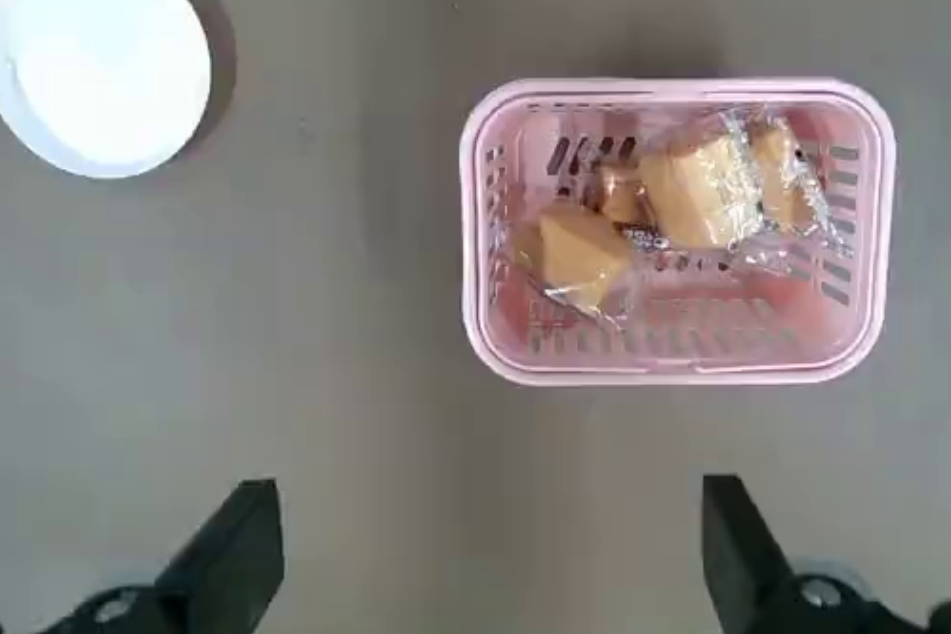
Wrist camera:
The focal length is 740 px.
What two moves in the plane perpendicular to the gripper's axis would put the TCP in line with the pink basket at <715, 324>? The gripper should go 14.5 centimetres right and 7.2 centimetres down.
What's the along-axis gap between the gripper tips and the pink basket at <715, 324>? 41.4 centimetres more.
